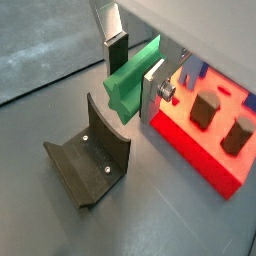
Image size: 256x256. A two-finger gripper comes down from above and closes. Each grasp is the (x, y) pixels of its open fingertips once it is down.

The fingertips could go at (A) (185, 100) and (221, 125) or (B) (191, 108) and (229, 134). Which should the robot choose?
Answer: A

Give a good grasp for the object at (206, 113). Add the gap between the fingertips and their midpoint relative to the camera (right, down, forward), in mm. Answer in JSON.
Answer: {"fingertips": [[188, 102], [218, 121]], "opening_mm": 64, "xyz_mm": [159, -25, 318]}

